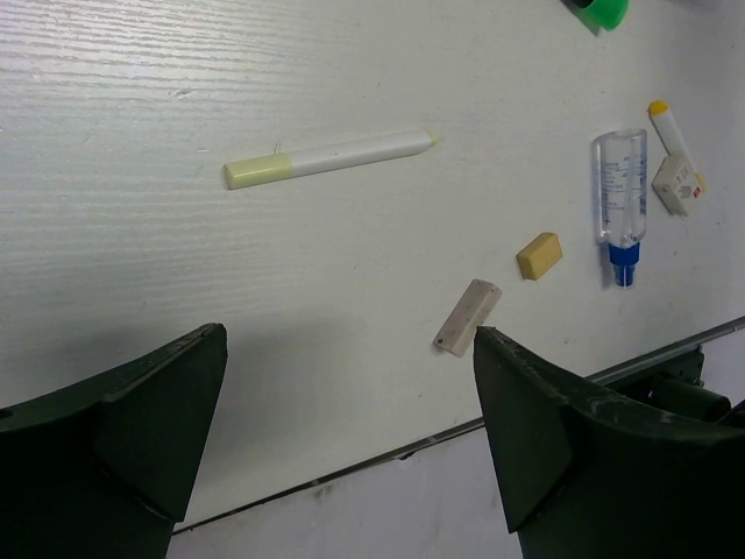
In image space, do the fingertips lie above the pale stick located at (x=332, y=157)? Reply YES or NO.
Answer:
NO.
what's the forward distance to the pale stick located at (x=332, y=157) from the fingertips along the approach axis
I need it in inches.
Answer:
The pale stick located at (x=332, y=157) is 4.9 in ahead.
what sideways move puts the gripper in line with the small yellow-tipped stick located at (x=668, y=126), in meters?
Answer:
0.264 m to the right, roughly.
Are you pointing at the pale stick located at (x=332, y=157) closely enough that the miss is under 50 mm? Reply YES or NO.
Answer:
YES
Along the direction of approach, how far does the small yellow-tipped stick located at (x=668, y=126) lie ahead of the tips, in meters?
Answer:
0.269 m.
